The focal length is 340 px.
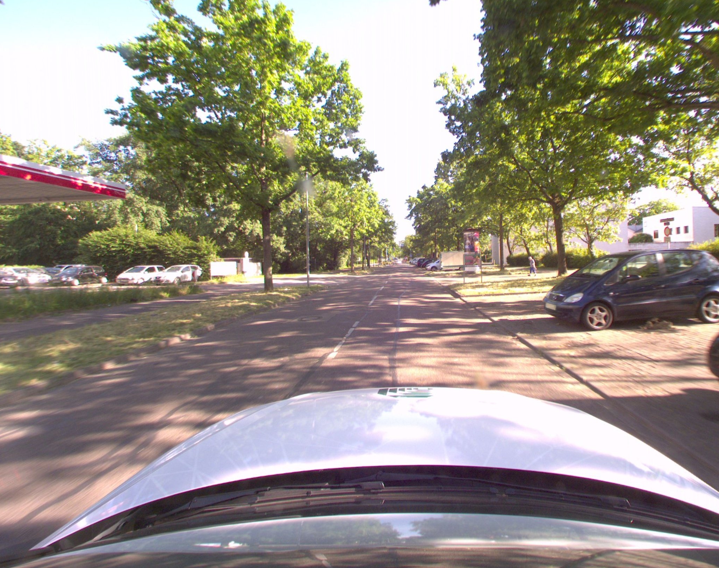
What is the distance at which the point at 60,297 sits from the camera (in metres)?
13.3

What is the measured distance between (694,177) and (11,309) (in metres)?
30.9

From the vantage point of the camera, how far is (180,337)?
8.69 meters

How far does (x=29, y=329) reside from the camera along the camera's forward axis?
1024 centimetres

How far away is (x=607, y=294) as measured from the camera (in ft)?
21.1

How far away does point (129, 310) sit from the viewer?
13275 mm

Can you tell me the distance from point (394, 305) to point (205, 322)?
18.6 feet

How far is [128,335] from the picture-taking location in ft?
29.2

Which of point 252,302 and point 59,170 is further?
point 59,170

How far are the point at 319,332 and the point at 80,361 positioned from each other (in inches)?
160

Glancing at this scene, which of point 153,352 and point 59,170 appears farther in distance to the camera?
point 59,170

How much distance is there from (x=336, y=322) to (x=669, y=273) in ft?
24.9

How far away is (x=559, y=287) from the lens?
7.34 m

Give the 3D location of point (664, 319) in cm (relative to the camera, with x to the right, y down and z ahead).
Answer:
(633, 74, 636)

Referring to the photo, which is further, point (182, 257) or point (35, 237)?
point (35, 237)

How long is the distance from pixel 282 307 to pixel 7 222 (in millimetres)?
59653

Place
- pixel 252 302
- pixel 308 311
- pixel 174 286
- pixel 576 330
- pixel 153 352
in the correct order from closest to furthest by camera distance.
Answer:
pixel 576 330 < pixel 153 352 < pixel 308 311 < pixel 252 302 < pixel 174 286

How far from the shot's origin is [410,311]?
10200 millimetres

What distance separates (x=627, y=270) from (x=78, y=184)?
20366 mm

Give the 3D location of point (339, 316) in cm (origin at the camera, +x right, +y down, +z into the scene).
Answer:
(-50, 89, 985)

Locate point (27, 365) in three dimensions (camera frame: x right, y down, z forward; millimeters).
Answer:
(-5405, 1289, 6451)

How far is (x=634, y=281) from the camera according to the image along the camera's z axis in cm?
639

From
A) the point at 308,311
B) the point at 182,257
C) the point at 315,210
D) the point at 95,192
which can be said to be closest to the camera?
the point at 308,311
